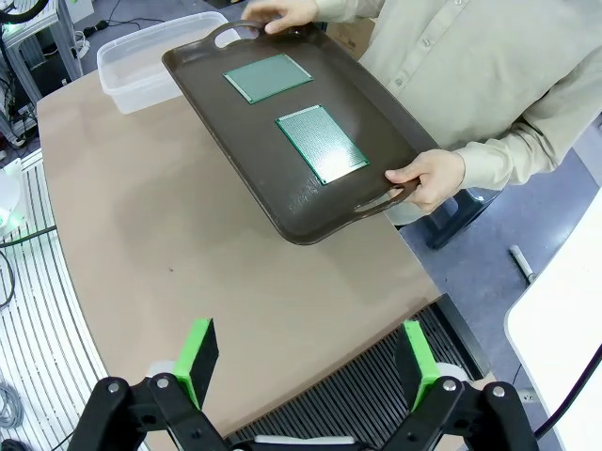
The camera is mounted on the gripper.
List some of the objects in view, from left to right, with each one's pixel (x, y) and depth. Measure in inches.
1. clear plastic container: [131, 69]; 28.8 in
2. green perforated circuit board: [258, 81]; 19.4 in
3. green perforated circuit board: [328, 151]; 18.1 in

